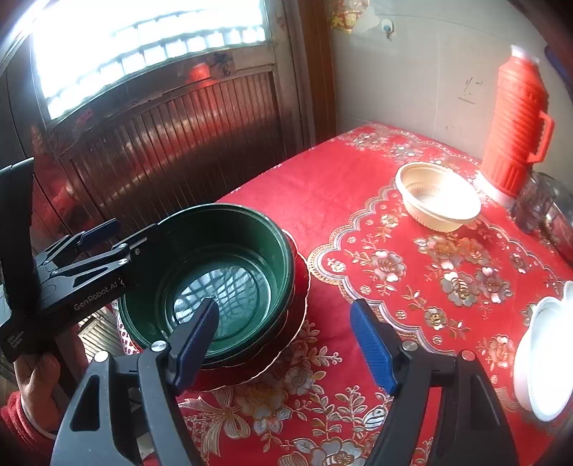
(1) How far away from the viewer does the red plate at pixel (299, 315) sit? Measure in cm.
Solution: 17.5 cm, roughly.
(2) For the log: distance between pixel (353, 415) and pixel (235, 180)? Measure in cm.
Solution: About 64.8 cm apart.
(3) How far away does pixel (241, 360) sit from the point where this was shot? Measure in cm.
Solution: Close to 14.6 cm.
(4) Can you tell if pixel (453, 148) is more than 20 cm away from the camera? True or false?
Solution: true
